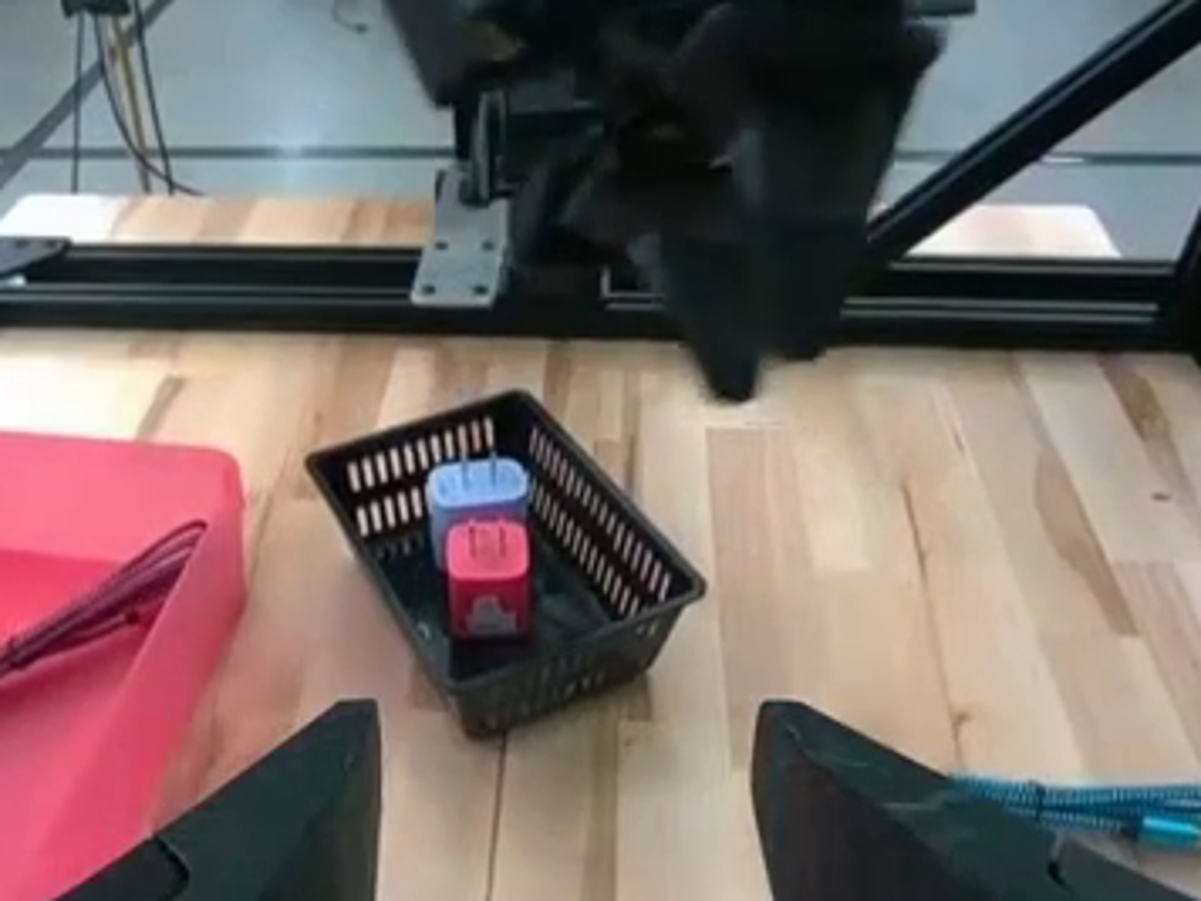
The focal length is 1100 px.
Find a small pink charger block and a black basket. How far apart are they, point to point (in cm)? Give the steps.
Small pink charger block: at (487, 544), depth ~ 45.9 cm
Black basket: at (615, 585), depth ~ 47.2 cm
Difference in the image plane ~ 5.8 cm
Depth difference = 47.2 - 45.9 = 1.3 cm
Total distance = sqrt(difference in the image plane**2 + depth difference**2) = sqrt(5.8**2 + 1.3**2) = 5.9 cm
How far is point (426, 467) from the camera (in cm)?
51.4
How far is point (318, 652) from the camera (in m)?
0.474
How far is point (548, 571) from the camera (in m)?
0.503
